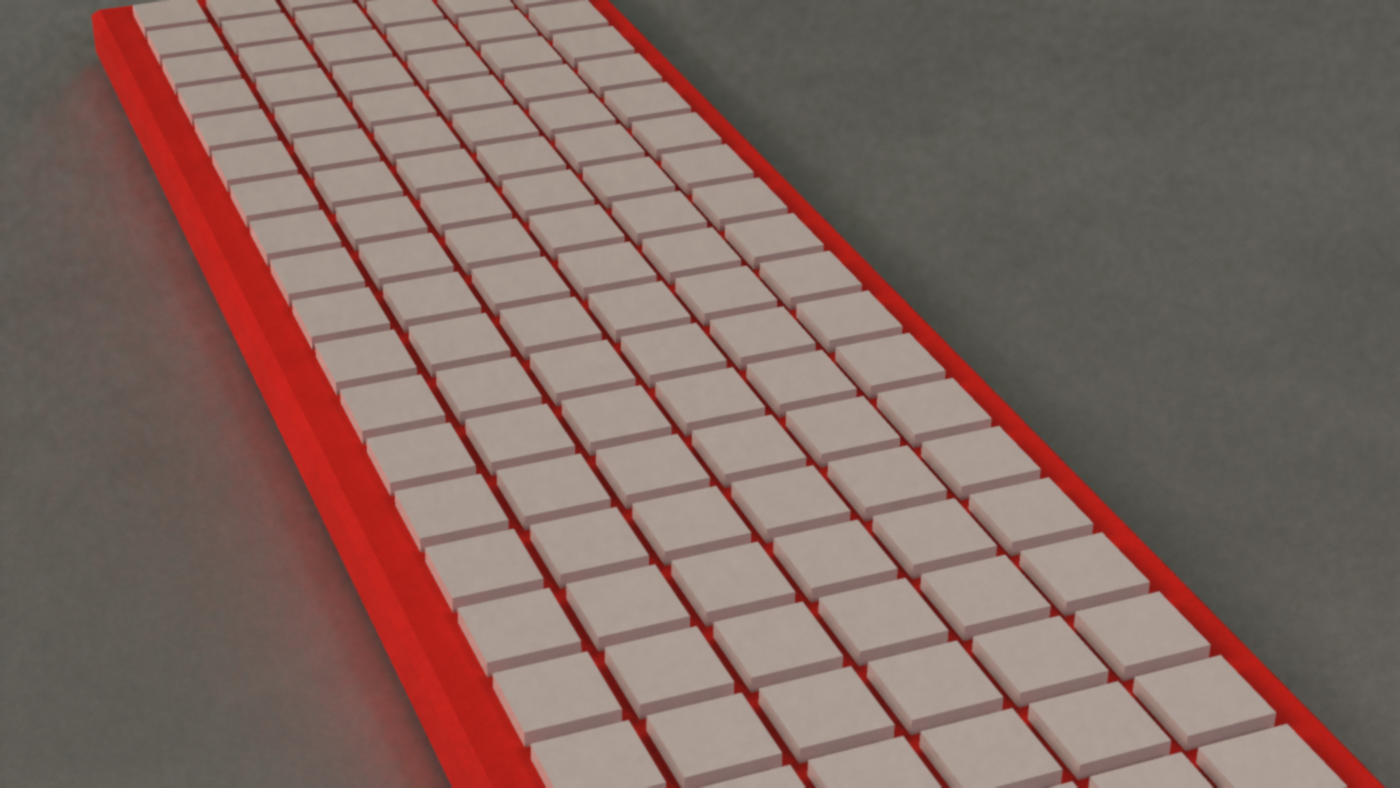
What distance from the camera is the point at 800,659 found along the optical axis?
1.288ft

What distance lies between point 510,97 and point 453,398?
14.0 cm

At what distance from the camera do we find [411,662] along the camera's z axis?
15.74 inches

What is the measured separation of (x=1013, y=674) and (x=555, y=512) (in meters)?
0.09

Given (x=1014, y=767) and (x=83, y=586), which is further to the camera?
(x=83, y=586)

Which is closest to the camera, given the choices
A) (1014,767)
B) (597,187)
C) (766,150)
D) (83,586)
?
(1014,767)

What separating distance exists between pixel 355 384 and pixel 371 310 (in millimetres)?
27

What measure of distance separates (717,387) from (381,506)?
2.79 inches

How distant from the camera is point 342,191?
538 millimetres

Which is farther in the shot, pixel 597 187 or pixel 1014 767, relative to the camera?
pixel 597 187

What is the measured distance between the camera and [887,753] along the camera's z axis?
372mm

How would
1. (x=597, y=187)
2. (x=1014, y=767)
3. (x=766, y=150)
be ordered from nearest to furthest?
(x=1014, y=767) < (x=597, y=187) < (x=766, y=150)

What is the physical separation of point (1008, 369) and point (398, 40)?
0.635ft

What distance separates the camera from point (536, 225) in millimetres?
524

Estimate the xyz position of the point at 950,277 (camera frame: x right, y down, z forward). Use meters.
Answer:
(0.056, -0.026, 0.542)

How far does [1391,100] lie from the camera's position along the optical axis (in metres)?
0.63

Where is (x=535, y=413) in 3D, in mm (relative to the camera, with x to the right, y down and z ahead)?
(-31, 4, 457)

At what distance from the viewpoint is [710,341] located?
48.2cm

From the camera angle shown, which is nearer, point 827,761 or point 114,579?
point 827,761

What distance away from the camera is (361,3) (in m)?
0.64

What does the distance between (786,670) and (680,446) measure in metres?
0.07

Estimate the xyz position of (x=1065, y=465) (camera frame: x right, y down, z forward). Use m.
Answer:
(0.067, 0.013, 0.449)

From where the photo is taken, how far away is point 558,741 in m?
0.37
